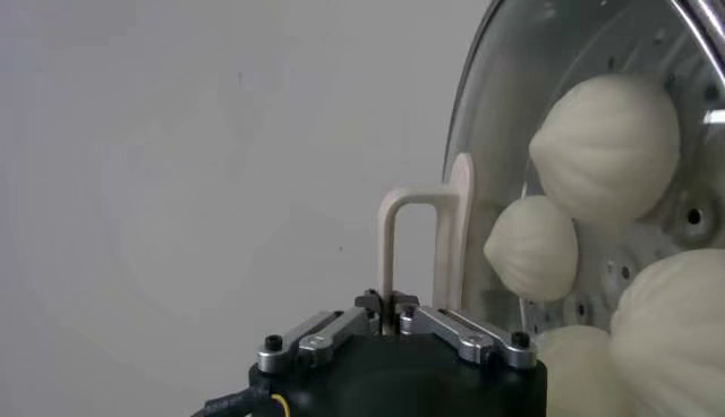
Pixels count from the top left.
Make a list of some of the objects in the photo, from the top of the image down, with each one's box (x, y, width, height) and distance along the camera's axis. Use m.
- white steamed bun: [529, 75, 151, 150]; 0.185 m
- white steamed bun: [484, 196, 94, 105]; 0.250 m
- white steamed bun: [612, 249, 113, 168]; 0.122 m

